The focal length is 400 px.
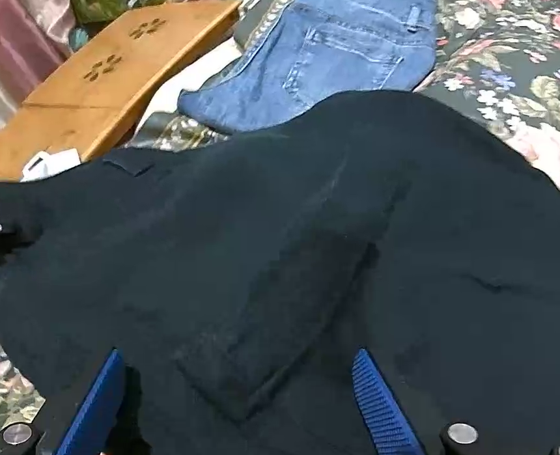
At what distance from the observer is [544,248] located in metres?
0.159

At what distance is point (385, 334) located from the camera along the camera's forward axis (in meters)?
0.136

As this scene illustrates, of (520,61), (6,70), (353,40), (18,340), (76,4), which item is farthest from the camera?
(76,4)

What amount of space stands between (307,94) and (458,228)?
0.303m

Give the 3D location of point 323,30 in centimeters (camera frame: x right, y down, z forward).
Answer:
(6.0, -24.6, 46.1)

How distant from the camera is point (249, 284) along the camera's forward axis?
149 mm

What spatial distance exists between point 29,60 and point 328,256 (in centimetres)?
168.9

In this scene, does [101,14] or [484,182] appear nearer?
[484,182]

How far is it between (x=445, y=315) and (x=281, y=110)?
0.330 meters

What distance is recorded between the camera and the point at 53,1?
136.0cm

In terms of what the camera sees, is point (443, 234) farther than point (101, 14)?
No

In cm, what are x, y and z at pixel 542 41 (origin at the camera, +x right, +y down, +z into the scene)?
(23.9, -16.8, 27.7)

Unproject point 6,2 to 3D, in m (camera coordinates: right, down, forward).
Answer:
(-1.058, -0.944, 1.152)

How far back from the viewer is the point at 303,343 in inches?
5.25

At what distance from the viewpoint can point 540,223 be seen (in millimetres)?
168

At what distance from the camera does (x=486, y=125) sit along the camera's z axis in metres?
0.221

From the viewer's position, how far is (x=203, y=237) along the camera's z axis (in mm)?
174

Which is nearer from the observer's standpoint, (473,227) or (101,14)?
(473,227)

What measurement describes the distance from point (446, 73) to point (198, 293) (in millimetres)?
230

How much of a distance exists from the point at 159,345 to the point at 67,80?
0.711 m

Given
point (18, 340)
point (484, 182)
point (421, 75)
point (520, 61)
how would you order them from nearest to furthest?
point (18, 340) < point (484, 182) < point (520, 61) < point (421, 75)

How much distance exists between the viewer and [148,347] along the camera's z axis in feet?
0.450

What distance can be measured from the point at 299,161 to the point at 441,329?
0.346 feet
